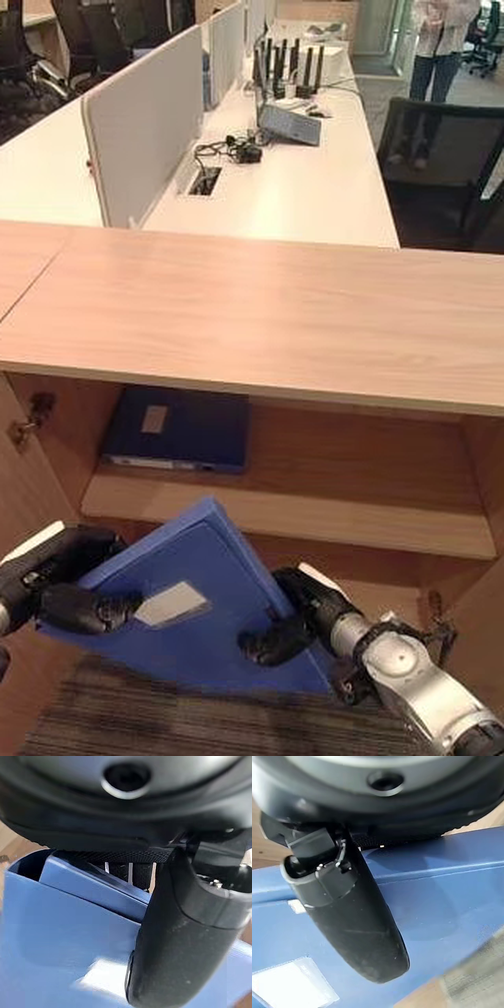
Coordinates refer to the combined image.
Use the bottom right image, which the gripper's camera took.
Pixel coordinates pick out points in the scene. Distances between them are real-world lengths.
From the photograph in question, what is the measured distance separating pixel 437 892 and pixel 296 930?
8.8cm

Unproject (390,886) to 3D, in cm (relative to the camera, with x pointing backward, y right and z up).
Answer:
(-8.6, 0.7, -0.2)

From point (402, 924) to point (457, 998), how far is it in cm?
81.2

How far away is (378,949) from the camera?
0.066 m

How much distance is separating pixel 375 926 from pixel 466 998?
85.3 centimetres

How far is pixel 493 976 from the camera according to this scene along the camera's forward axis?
1.932 ft

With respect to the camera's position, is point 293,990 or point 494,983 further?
point 494,983

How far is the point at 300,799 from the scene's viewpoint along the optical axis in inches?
1.78

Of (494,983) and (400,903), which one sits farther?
(494,983)

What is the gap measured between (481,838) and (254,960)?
0.169m

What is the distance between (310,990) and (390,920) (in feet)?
0.433

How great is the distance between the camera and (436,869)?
0.087 m

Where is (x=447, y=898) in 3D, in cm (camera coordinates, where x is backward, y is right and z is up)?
(-10.1, 4.4, -1.1)

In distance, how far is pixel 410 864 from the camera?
0.088 metres

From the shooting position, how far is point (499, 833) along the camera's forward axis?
0.107m

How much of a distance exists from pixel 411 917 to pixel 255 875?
0.094m

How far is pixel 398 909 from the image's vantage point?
9.9 cm

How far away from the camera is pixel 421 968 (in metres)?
0.158

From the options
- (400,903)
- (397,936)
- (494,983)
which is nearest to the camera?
(397,936)

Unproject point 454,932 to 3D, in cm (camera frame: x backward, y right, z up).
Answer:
(-12.6, 6.0, -4.0)

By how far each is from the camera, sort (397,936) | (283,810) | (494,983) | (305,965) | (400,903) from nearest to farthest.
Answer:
(283,810) → (397,936) → (400,903) → (305,965) → (494,983)

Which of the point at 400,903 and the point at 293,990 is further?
the point at 293,990

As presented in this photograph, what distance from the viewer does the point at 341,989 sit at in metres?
0.156
